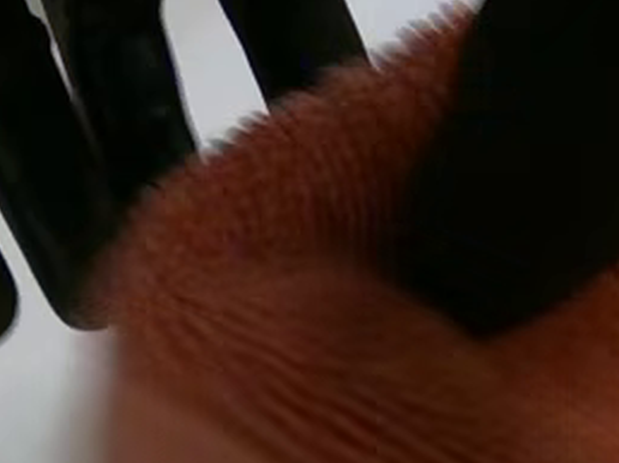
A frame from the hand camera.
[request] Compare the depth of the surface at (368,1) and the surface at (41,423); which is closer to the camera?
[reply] Depth-wise, of the surface at (368,1) and the surface at (41,423), the nearer is the surface at (41,423).
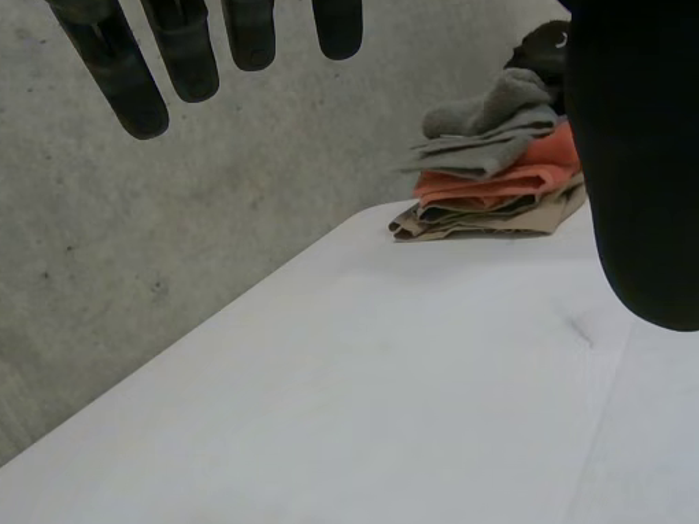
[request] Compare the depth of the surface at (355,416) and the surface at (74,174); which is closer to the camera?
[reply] Depth-wise, of the surface at (355,416) and the surface at (74,174), the nearer is the surface at (355,416).
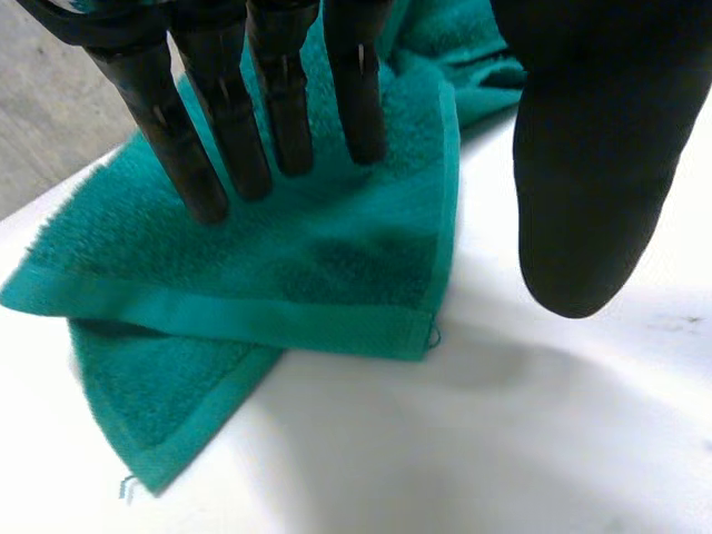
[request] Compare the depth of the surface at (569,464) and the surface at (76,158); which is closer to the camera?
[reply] Depth-wise, of the surface at (569,464) and the surface at (76,158), the nearer is the surface at (569,464).
